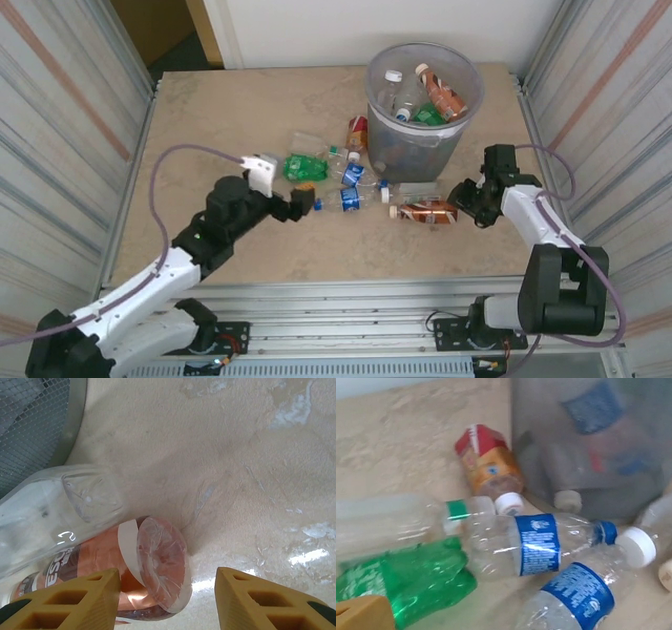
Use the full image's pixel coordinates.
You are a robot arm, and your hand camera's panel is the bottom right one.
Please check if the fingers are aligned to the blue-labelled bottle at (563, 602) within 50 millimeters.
No.
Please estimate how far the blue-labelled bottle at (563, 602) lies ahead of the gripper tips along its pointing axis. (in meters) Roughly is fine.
Close to 0.13 meters.
